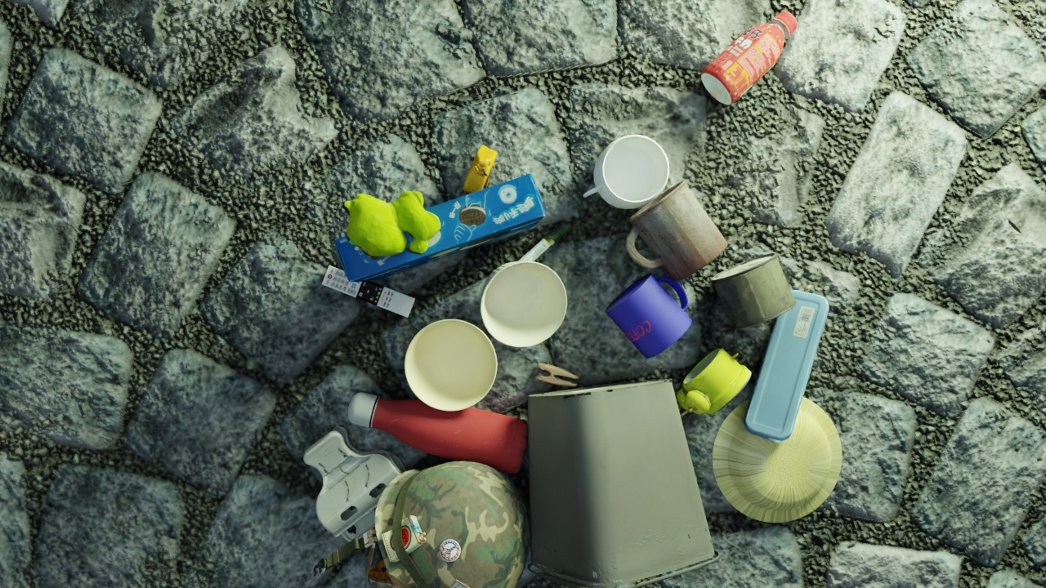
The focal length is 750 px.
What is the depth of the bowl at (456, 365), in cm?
99.4
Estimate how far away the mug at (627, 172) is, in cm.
100.0
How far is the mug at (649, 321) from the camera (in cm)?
100.9
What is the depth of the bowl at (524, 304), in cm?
99.2
